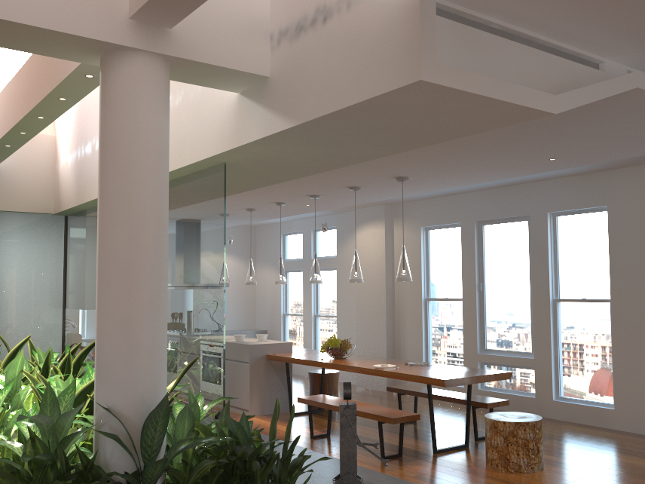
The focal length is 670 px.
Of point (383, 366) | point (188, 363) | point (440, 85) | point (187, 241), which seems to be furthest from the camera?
point (383, 366)

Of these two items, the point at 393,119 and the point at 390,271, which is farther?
the point at 390,271

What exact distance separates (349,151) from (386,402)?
545 centimetres

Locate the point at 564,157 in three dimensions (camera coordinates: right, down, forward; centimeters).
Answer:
(197, -69, 543)

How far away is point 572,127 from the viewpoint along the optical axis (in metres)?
4.43

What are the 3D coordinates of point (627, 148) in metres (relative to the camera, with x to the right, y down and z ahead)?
(2.33, -0.72, 5.09)

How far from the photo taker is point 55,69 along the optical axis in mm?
4131

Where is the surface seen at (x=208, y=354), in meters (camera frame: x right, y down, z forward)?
(-0.74, 0.73, 4.31)

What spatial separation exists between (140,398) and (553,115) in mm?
2924

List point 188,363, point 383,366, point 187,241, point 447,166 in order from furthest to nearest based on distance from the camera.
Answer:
point 383,366 → point 447,166 → point 187,241 → point 188,363

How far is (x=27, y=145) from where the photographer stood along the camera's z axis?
6864mm

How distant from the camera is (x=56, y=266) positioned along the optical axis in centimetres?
704

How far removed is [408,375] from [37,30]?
423 centimetres

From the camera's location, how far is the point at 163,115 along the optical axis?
3206mm

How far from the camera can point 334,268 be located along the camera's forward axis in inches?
435

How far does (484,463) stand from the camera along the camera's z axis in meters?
5.59

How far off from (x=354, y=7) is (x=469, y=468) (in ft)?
12.9

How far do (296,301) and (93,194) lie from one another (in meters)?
6.43

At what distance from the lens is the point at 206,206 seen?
442cm

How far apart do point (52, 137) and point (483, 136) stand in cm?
460

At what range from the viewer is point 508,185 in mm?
8003

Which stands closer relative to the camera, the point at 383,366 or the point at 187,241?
the point at 187,241

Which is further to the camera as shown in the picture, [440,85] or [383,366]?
[383,366]
